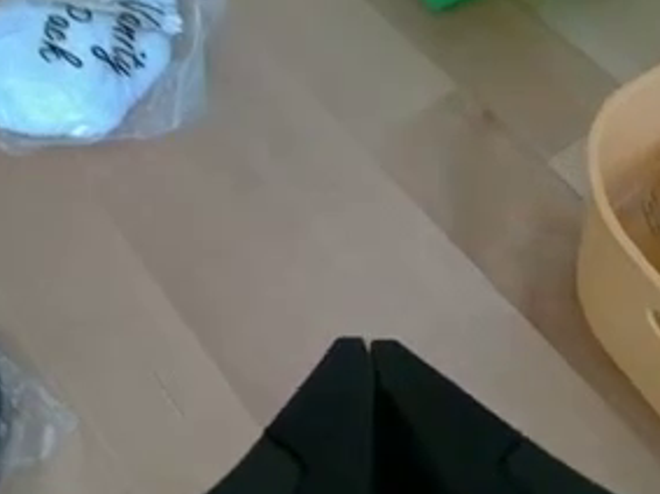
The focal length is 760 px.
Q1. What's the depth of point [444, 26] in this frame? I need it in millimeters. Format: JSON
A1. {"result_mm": 315}

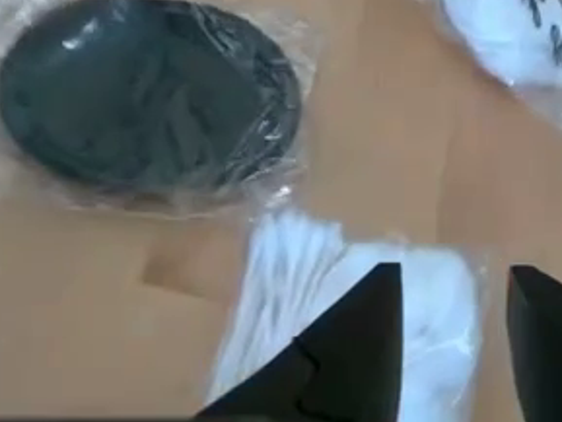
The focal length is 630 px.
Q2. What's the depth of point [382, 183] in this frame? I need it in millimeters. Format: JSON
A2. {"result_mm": 238}

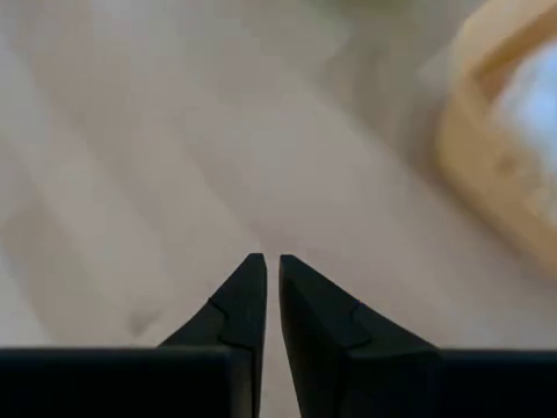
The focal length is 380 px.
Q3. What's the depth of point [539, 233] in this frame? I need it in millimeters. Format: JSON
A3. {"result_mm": 188}

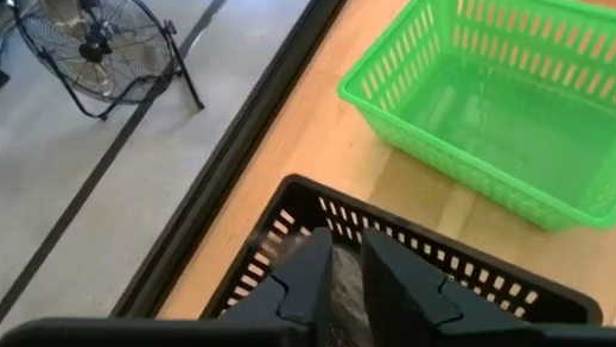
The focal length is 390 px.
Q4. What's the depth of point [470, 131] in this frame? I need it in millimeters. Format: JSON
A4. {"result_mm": 252}

